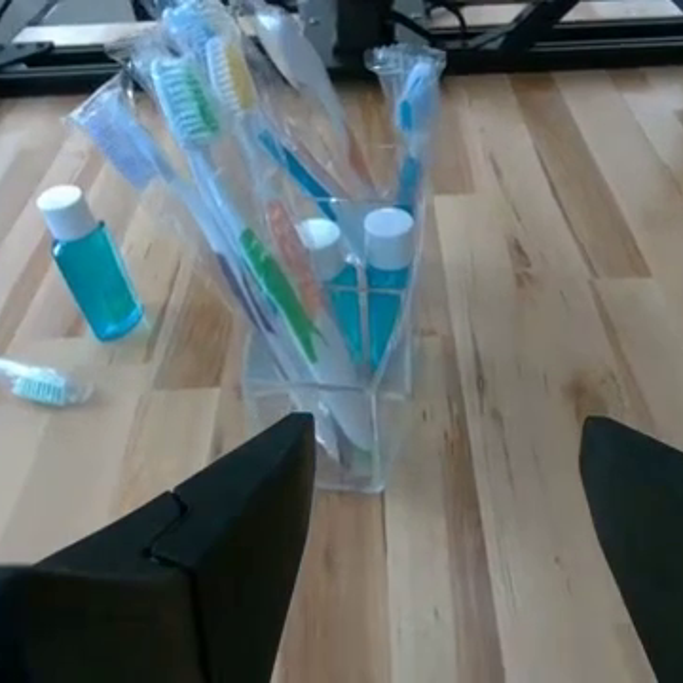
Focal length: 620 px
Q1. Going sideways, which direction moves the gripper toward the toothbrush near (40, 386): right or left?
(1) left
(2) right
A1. 1

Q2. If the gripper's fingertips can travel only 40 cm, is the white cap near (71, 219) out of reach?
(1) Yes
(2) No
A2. 2

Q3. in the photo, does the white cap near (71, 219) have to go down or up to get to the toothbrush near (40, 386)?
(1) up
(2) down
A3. 2

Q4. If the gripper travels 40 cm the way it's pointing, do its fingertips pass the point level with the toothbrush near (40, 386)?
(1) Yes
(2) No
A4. 1

